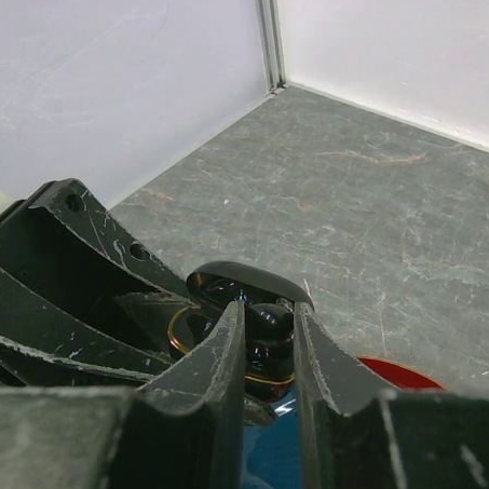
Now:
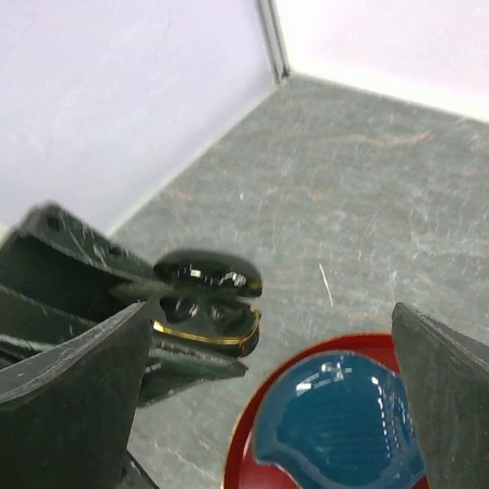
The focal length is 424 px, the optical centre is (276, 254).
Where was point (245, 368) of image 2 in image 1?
moved
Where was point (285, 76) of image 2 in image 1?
[280, 85]
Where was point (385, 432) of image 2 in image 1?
hidden
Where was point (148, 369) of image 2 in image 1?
moved
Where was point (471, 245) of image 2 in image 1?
[464, 272]
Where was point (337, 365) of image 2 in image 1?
hidden
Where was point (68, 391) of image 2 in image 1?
on the gripper
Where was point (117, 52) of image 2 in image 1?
[107, 36]
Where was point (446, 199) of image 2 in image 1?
[440, 222]
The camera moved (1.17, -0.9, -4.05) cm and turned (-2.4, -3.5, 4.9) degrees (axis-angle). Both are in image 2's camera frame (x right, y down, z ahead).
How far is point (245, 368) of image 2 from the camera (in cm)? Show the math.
In image 1: it moved, so can't triangulate
Depth by eye ≈ 20.2 cm
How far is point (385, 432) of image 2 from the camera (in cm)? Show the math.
In image 1: hidden, so can't triangulate
Depth by eye ≈ 41.5 cm
